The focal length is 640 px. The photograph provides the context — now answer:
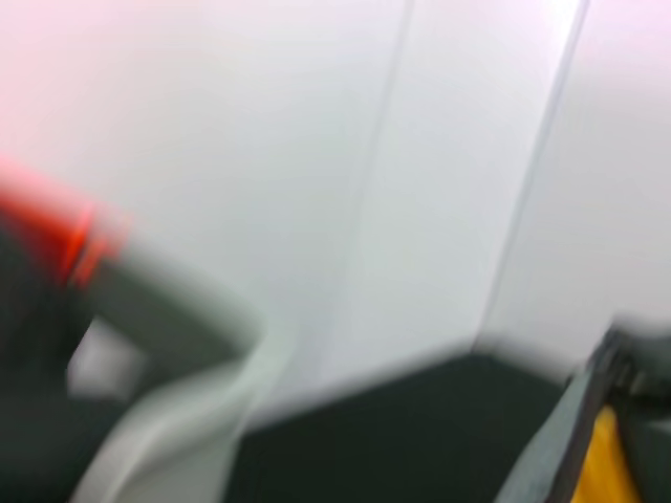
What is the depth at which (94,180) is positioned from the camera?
1.231 ft

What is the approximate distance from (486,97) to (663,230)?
288 millimetres

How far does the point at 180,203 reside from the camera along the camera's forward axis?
0.43 meters

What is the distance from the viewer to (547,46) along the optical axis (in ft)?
2.61

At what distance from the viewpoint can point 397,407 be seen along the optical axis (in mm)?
737

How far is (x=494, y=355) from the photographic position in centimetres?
90.3

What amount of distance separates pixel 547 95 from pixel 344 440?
0.52m

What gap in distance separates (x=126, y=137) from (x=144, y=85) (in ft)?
0.11

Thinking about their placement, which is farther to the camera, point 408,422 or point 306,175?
point 408,422

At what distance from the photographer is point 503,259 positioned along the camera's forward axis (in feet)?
2.93

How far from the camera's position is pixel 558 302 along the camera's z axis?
2.825 feet

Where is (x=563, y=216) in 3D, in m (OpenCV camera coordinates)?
(0.311, -0.050, 0.851)

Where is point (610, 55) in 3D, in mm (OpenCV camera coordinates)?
(355, -251, 812)

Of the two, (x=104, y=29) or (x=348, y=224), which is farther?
(x=348, y=224)

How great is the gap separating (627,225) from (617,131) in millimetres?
120

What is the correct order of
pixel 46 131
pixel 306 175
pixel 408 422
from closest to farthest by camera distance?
pixel 46 131 < pixel 306 175 < pixel 408 422

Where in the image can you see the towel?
(603, 461)

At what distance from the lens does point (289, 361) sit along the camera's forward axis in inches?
23.36
